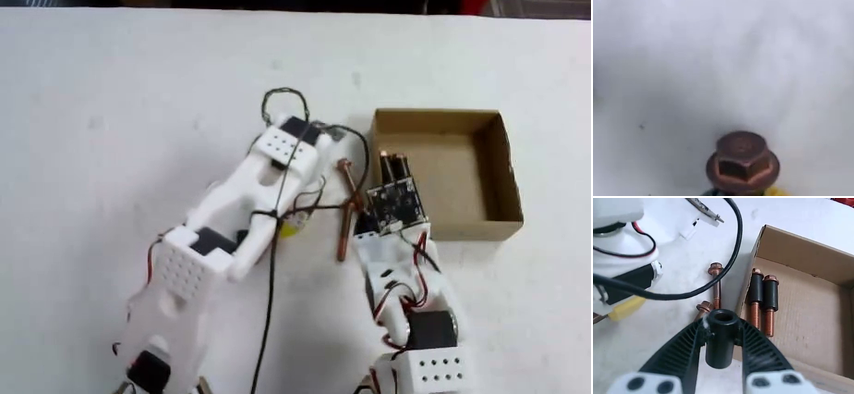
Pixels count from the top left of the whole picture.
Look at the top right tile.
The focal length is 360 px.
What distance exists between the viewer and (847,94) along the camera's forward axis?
10.6cm

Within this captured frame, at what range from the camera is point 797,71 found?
10.5 centimetres

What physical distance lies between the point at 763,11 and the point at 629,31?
38 millimetres

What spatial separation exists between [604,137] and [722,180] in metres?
0.048

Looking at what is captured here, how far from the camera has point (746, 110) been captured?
11.5cm

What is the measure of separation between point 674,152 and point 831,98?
5.7cm

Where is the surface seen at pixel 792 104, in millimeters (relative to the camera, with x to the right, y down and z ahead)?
(21, 2, 111)

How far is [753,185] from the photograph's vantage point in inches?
4.01

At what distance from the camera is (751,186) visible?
4.01 inches

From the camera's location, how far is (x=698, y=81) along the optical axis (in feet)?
0.369

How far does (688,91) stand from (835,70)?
4.5 cm

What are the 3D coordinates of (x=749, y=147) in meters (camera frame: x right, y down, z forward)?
(0.007, 0.014, 0.103)

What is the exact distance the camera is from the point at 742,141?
0.107 meters

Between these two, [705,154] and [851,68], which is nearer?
[851,68]

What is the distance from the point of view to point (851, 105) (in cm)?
10.8

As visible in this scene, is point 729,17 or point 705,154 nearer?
point 729,17
